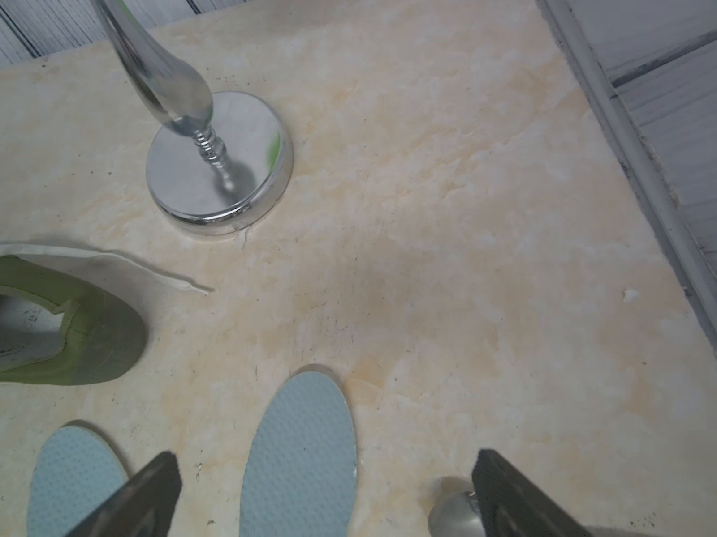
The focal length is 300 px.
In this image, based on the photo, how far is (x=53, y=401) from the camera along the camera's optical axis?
0.23 m

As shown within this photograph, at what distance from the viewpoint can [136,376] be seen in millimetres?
236

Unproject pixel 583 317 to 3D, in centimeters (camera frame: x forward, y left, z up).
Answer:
(24.4, -16.7, -3.5)

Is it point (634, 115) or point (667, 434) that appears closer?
point (667, 434)

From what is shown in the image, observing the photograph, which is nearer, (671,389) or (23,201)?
(671,389)

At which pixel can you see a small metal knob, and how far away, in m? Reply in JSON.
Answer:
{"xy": [454, 511], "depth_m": 0.192}

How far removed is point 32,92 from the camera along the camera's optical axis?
13.81 inches

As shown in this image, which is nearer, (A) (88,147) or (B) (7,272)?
(B) (7,272)

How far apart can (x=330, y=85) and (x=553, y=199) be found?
238 mm

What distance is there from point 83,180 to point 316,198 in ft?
0.86

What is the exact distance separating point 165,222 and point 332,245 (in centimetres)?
17.0

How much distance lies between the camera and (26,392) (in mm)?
233

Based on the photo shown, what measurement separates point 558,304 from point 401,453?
6.27 inches

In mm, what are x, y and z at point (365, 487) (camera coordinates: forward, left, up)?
(209, -4, -145)

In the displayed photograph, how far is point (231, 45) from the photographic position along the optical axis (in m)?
0.36

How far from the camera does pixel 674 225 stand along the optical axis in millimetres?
266

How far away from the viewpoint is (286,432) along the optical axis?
22.0cm

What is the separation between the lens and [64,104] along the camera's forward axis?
34.2 centimetres

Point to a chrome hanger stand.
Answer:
(219, 162)
